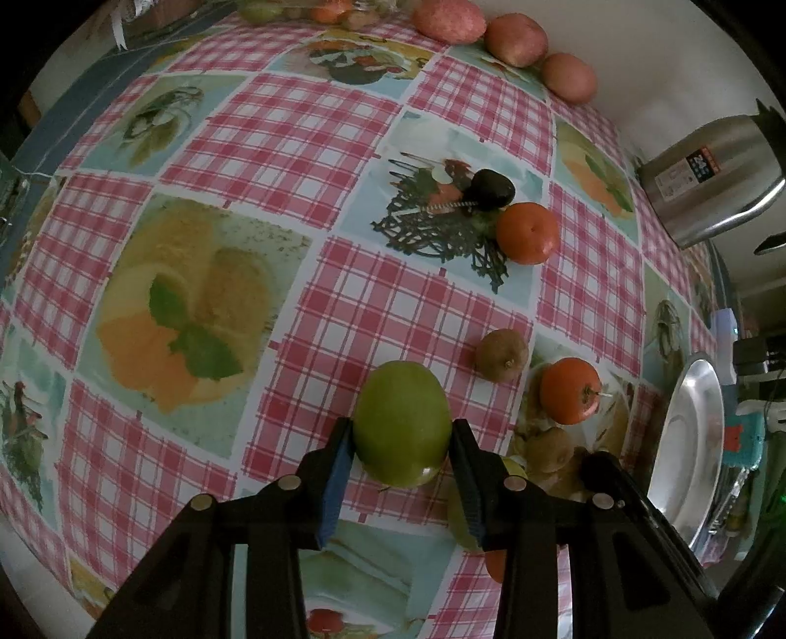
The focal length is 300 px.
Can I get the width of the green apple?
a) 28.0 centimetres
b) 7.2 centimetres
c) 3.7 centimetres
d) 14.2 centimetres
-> c
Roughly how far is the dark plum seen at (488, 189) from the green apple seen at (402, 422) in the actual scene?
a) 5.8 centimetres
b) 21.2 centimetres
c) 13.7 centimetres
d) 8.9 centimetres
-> c
